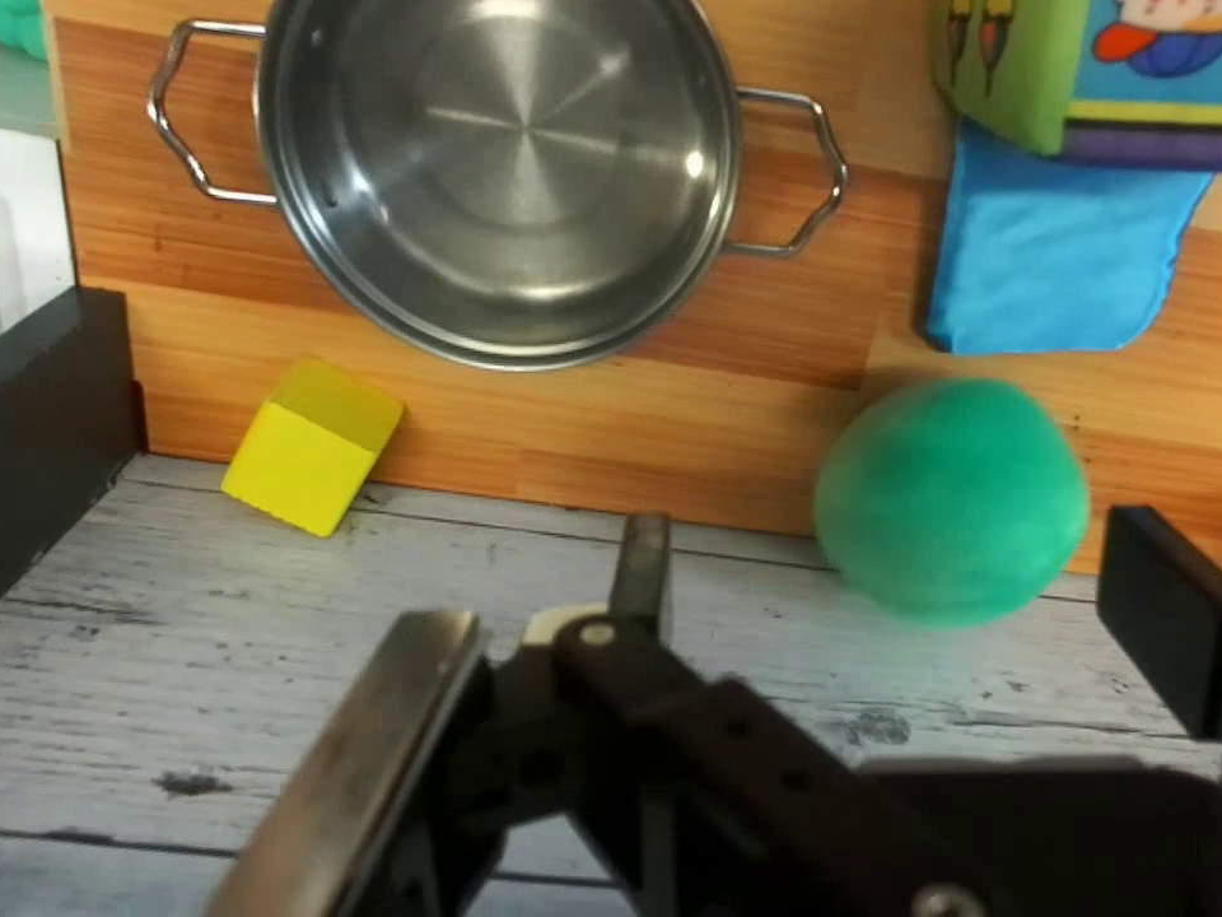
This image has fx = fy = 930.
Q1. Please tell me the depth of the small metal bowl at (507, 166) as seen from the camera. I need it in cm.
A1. 22.3 cm

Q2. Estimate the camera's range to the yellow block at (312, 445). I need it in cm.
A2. 23.2 cm

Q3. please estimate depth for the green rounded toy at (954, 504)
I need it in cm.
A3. 21.9 cm

